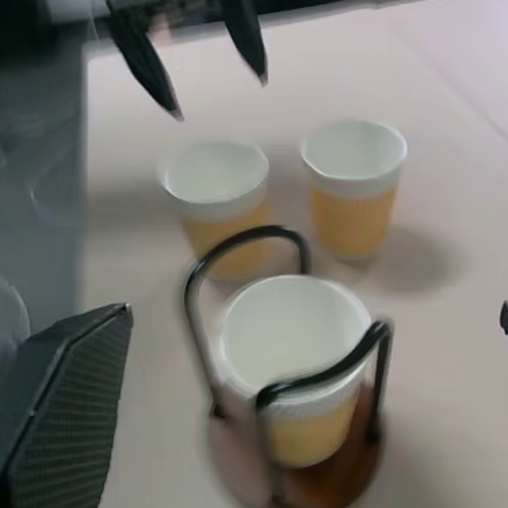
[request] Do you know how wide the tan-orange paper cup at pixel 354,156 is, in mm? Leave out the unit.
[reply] 57
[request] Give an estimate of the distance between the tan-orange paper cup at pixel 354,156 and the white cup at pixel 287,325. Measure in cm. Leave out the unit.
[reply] 17.1
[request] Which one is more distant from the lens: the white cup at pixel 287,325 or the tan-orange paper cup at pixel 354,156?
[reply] tan-orange paper cup
